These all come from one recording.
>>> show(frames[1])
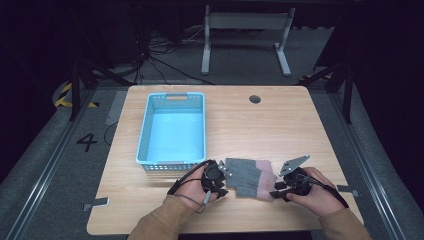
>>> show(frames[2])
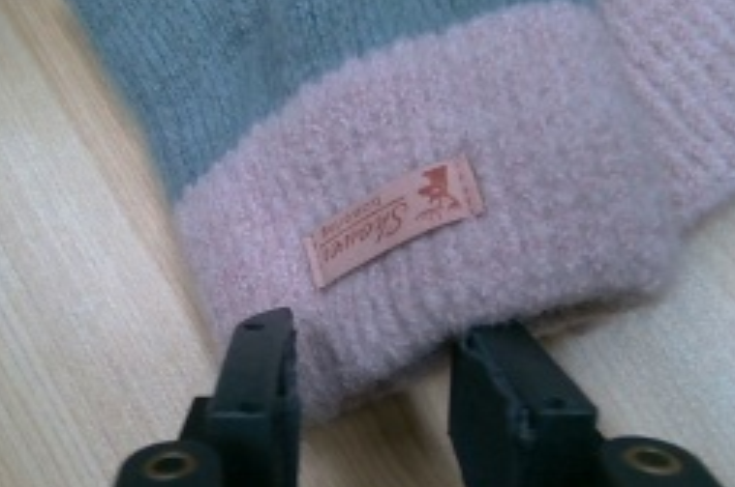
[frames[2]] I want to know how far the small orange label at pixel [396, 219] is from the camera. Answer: Depth: 4.3 inches.
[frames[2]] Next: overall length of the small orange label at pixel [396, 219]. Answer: About 1.2 inches, I think.
